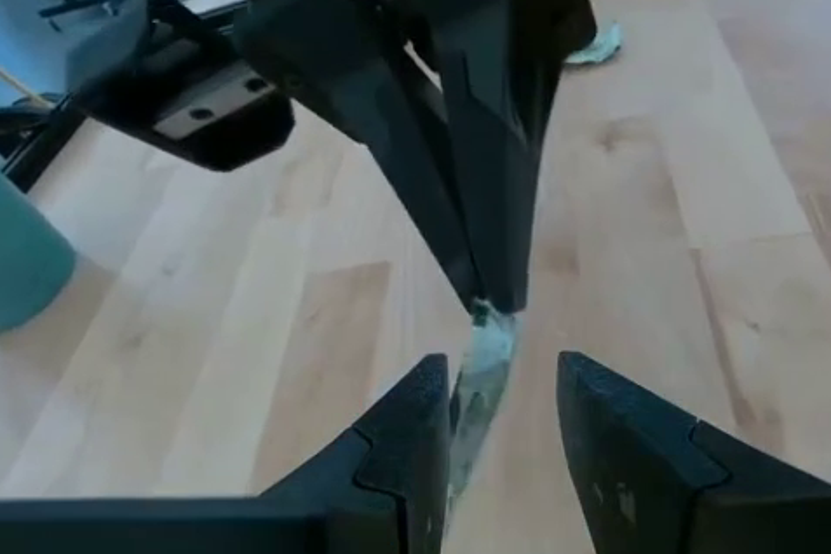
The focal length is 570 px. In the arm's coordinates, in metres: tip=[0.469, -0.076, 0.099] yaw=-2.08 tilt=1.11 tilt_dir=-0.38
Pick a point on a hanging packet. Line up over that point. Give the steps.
Hanging packet: at (483, 368)
Going straight down, the gripper lands at: (499, 370)
Offset right in the image ≈ -0.003 m
Offset up in the image ≈ -0.001 m
Image right, in the arm's axes = (cos(yaw), sin(yaw)) = (cos(-2.08), sin(-2.08)) = (-0.487, -0.873)
Image up, in the arm's axes = (-sin(yaw), cos(yaw)) = (0.873, -0.487)
Move = offset right × image right + offset up × image up = -0.003 × (-0.487, -0.873) + (-0.001) × (0.873, -0.487) = (0.001, 0.003) m
Target = tip + move = (0.469, -0.076) + (0.001, 0.003) = (0.470, -0.073) m
Distance to move = √(0.001² + 0.003²) = 0.003 m
Lined up already (within 0.02 m)? 0.003 < 0.02, so yes
